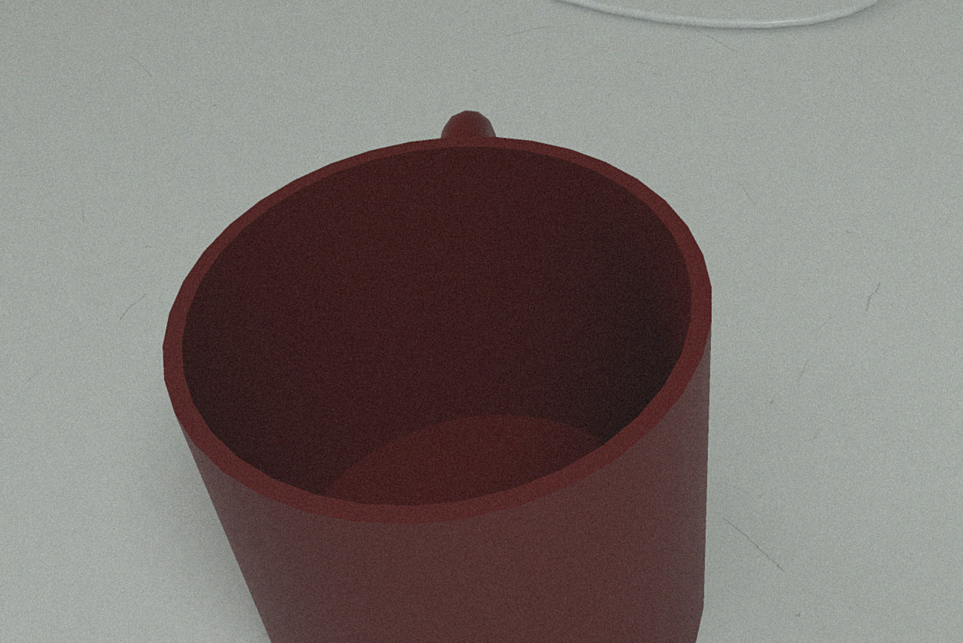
Q1. How far off is the mug at (455, 391) from whoever took this picture?
A1. 26.6 centimetres

Q2. how far away is the spot at pixel (445, 162) from the camera in this shot
A2. 22.4 centimetres

Q3. Taking the spot at pixel (456, 530) as the reference, how far behind it is the spot at pixel (93, 53) in depth?
A3. 24.3 centimetres

Q4. Please identify which of the spot at pixel (510, 607) and the spot at pixel (366, 247) is nearest the camera.
A4. The spot at pixel (510, 607)

